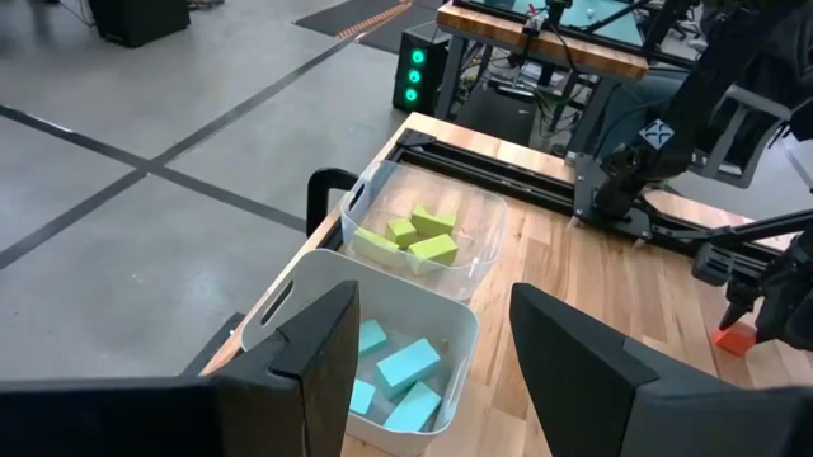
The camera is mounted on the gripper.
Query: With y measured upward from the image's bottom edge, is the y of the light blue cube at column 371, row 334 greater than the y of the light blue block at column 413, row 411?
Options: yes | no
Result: yes
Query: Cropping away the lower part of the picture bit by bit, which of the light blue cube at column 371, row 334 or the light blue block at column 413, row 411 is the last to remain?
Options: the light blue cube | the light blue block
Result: the light blue cube
